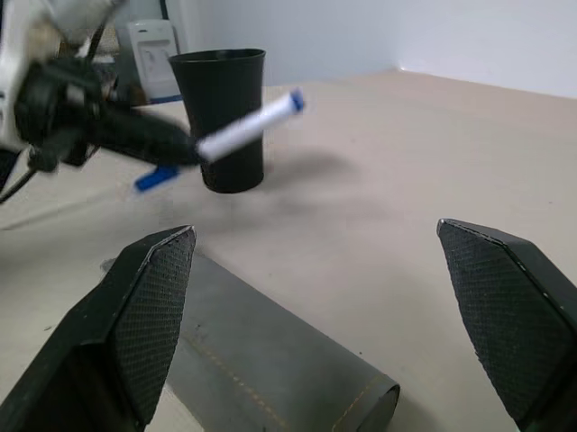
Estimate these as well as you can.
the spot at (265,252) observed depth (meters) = 0.25
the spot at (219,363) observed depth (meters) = 0.15
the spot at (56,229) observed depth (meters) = 0.30
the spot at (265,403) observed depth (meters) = 0.13
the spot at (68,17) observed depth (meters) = 0.20
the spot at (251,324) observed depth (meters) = 0.16
